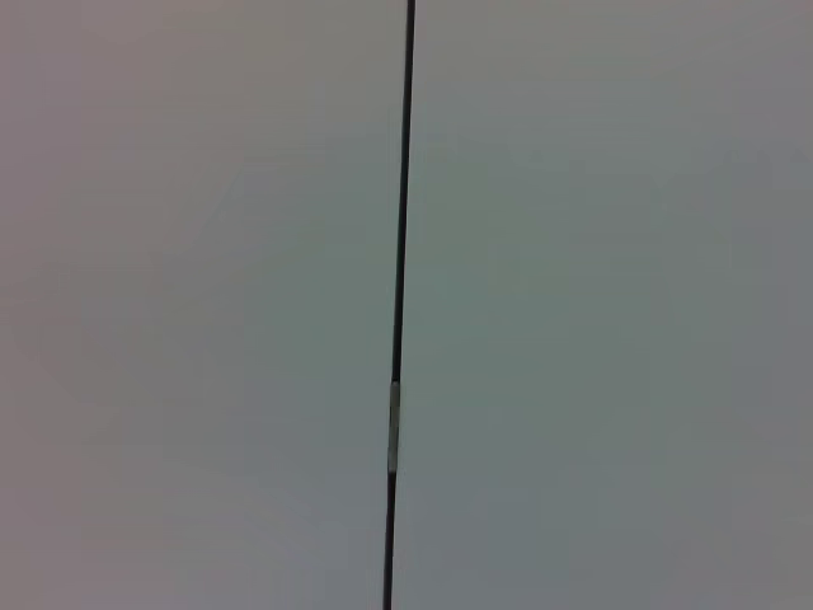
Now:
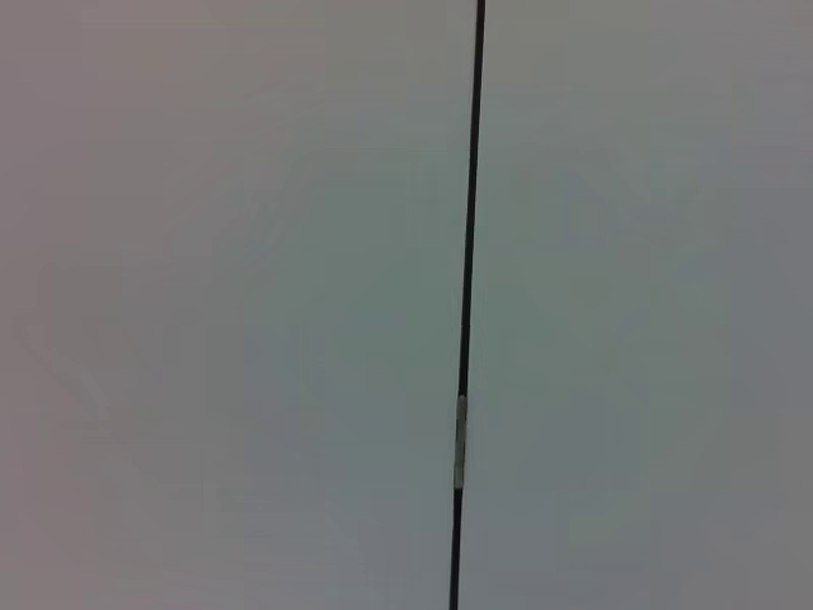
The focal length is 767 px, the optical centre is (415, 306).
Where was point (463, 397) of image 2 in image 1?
[396, 383]
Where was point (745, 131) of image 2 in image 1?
[660, 129]
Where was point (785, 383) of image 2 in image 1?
[699, 367]
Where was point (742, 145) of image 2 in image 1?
[657, 142]
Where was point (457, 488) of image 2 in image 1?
[391, 472]
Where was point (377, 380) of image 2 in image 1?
[312, 368]
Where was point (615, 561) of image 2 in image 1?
[541, 539]
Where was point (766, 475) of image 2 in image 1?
[681, 455]
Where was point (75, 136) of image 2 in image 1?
[9, 128]
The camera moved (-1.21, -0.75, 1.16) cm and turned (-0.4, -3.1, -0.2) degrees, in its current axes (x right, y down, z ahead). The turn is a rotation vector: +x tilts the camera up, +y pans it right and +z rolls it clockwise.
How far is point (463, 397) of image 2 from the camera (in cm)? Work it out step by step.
In image 1: (396, 383)
Lens distortion: small
With the camera's turn undone = (396, 383) rotated by (0.4, 3.1, 0.2) degrees = (437, 378)
Disparity in x = 437 - 463 = -26 px
Pixels from centre = 437 - 415 = 22 px
Depth = (focal length * move right - pixels from centre * move ahead) / disparity = (767 * (-1.21) - 22 * 1.16) / (-26) = (-928.07 - 25.52) / (-26) = -953.59 / (-26) = 36.7 cm
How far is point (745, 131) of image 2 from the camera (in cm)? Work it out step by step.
In image 1: (660, 129)
Lens distortion: small
With the camera's turn undone = (660, 129) rotated by (0.4, 3.1, 0.2) degrees = (708, 121)
Disparity in x = 708 - 745 = -37 px
Pixels from centre = 708 - 415 = 293 px
Depth = (focal length * move right - pixels from centre * move ahead) / disparity = (767 * (-1.21) - 293 * 1.16) / (-37) = (-928.07 - 339.88) / (-37) = -1267.95 / (-37) = 34.3 cm
